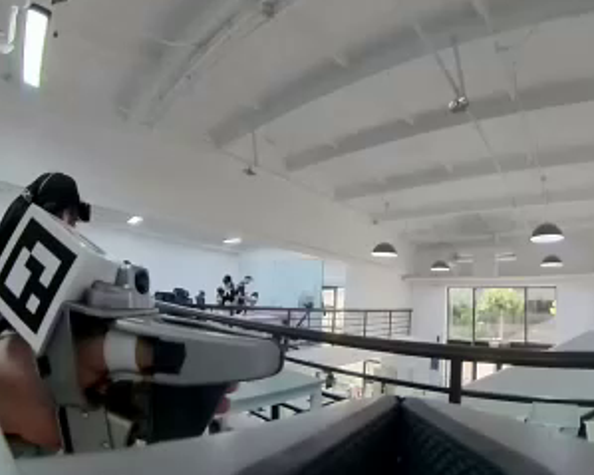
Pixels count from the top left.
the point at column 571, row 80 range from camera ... 225.9 centimeters
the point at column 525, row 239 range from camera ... 547.3 centimeters
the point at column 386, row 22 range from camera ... 242.9 centimeters
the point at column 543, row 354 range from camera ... 93.6 centimeters
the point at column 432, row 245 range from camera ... 672.9 centimeters
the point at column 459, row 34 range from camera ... 217.3 centimeters
